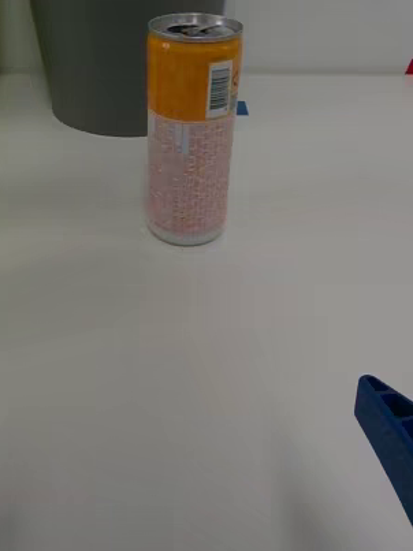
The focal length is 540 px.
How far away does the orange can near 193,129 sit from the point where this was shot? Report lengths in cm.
29.5 centimetres.
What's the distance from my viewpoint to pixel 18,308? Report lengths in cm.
29.4 centimetres.
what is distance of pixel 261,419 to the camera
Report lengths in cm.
25.3 centimetres.
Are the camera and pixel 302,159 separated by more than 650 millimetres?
No.
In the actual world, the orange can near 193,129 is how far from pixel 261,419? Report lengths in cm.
15.6 centimetres.
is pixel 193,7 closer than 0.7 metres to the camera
Yes.
